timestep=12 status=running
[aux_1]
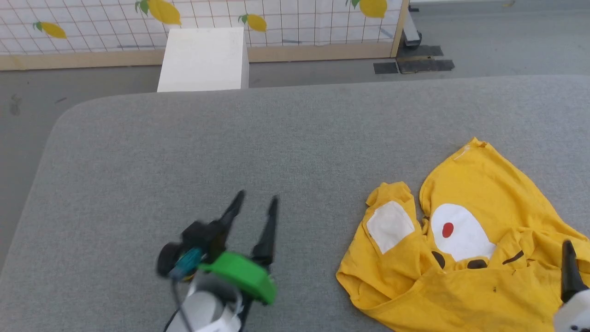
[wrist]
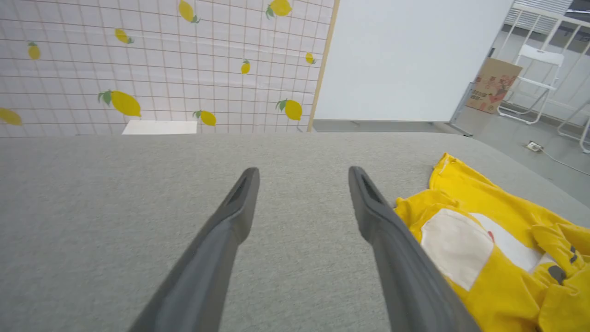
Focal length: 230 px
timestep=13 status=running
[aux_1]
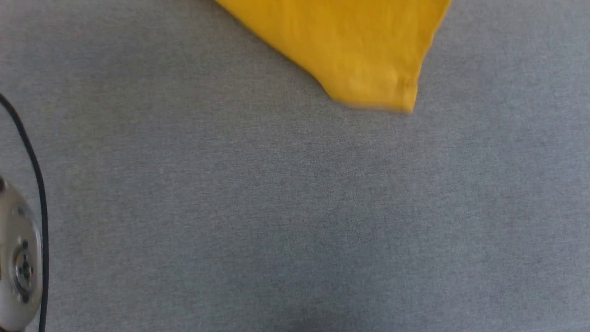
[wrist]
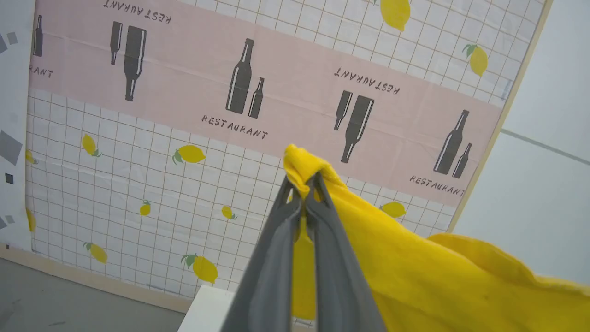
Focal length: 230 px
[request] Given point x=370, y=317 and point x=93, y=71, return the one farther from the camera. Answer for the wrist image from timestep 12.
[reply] Point x=93, y=71.
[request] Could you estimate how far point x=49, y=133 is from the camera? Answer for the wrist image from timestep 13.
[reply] 61 centimeters.
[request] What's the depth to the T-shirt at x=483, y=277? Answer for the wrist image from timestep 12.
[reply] 19 centimeters.
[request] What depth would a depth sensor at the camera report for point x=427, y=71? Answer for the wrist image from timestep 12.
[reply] 129 centimeters.
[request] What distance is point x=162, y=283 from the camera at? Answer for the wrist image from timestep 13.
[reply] 73 centimeters.
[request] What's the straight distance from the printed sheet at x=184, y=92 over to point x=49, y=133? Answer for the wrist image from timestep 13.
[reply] 42 centimeters.
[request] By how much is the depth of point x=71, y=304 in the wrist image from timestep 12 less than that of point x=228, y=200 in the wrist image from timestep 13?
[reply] 51 centimeters.
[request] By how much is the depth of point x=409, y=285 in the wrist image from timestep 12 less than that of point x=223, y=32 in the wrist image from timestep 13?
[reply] 49 centimeters.
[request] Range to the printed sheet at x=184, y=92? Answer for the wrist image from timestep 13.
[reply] 59 centimeters.
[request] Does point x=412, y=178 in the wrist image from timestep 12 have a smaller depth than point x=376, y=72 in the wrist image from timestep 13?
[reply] Yes.
